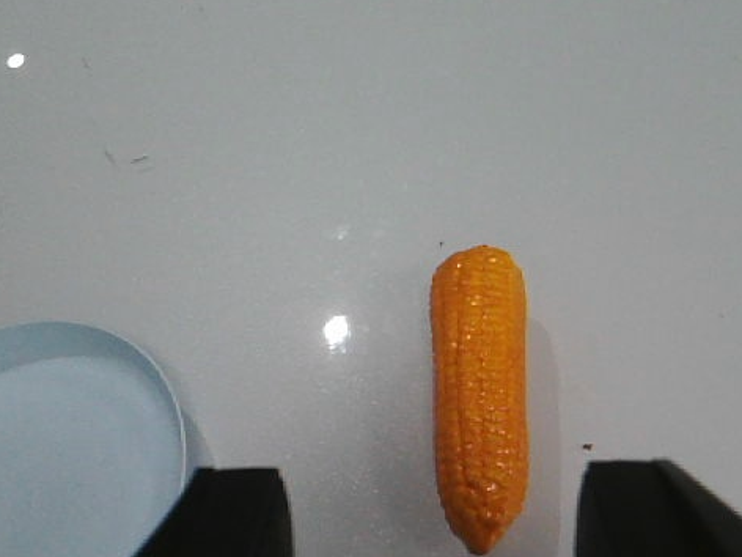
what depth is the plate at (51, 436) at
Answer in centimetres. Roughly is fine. 39 cm
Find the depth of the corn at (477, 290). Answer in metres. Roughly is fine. 0.34 m
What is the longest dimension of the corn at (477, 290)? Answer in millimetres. 133 mm
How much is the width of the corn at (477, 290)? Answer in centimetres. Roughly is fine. 4 cm
